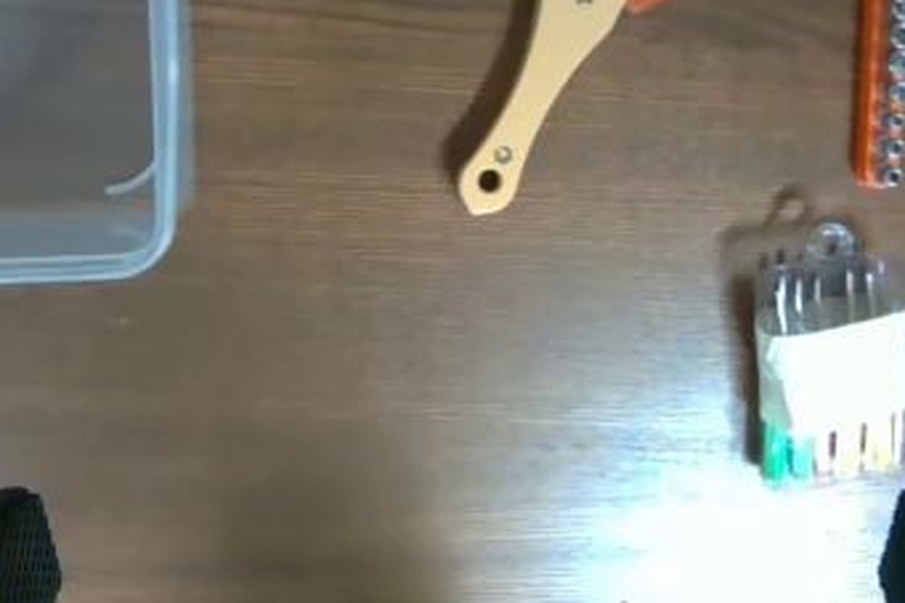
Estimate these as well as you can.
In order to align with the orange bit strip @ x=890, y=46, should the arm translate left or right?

right

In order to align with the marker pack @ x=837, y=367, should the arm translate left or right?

right

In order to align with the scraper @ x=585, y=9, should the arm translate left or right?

right

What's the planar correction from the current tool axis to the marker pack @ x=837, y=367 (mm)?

right by 173 mm / down by 156 mm

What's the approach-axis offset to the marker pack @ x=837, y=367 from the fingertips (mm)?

261 mm

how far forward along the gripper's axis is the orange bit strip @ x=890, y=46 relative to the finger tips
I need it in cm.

32.0 cm

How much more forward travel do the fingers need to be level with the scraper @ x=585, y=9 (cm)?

30.6 cm

